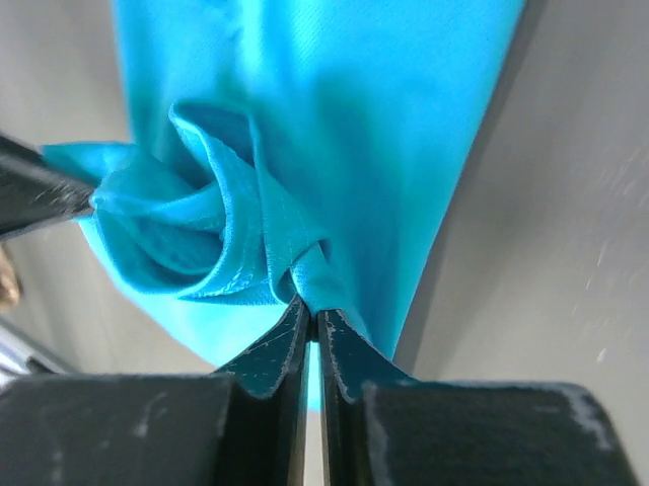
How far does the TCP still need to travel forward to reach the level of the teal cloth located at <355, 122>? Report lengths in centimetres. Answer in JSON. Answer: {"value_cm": 6.4}
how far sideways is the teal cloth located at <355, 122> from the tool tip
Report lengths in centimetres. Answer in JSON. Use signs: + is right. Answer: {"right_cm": 1.7}
